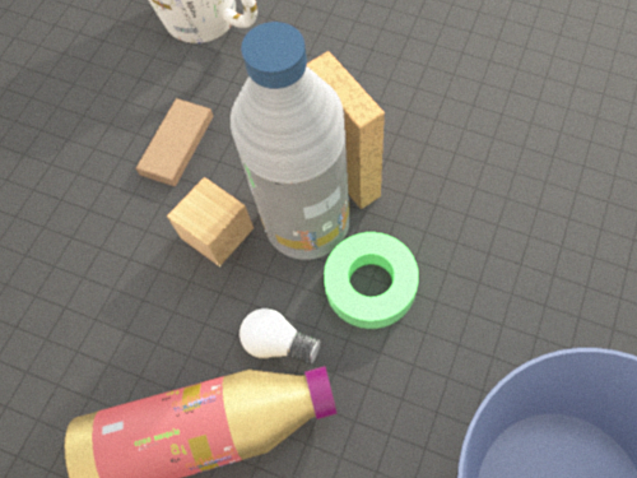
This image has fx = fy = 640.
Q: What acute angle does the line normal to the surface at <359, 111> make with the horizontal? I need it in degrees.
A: 90°
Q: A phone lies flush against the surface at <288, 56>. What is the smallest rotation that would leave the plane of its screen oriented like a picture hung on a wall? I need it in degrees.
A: 90°
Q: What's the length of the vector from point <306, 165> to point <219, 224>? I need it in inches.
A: 4.5 in
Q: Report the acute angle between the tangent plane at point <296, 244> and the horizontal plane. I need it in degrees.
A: 90°
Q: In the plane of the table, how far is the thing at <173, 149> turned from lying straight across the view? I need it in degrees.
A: 69°
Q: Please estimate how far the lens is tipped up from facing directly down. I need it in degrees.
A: 24°
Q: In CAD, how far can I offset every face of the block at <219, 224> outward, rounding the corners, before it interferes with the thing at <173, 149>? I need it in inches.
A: 1.3 in
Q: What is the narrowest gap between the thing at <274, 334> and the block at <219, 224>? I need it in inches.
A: 2.0 in
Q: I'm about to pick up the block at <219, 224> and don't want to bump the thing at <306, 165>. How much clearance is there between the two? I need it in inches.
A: 0.3 in
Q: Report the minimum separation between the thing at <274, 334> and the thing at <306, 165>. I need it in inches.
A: 1.8 in
